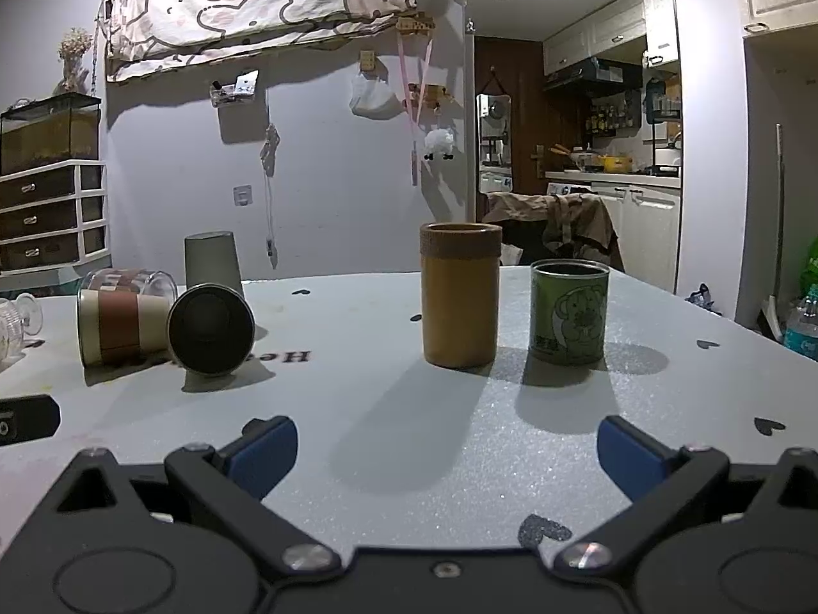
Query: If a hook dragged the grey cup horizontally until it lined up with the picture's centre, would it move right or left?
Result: Right
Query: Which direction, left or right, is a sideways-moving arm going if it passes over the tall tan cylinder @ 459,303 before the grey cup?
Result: Left
